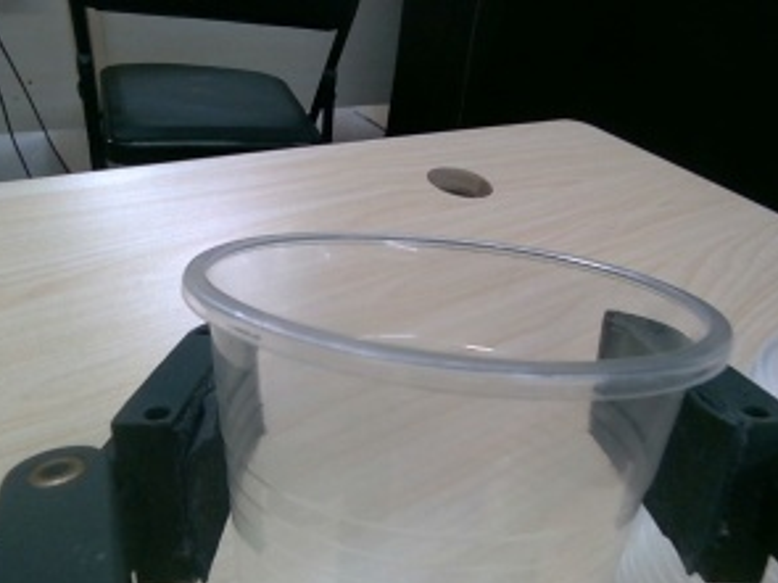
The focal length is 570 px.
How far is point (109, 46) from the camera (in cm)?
123.6
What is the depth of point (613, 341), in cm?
10.3
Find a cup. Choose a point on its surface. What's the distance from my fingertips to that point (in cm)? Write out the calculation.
Where the fingertips would meet: at (424, 349), depth ~ 11.2 cm
Cup: at (447, 426), depth ~ 5.9 cm
Ahead = object depth - fingertip depth = 5.9 - 11.2 = -5.3 cm
Right of the fingertips ~ -0.3 cm
Down from the fingertips ~ 0.5 cm
Total distance = sqrt(ahead**2 + right**2 + down**2) = sqrt((-5.3)**2 + (-0.3)**2 + 0.5**2) = 5.3 cm
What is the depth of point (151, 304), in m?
0.257
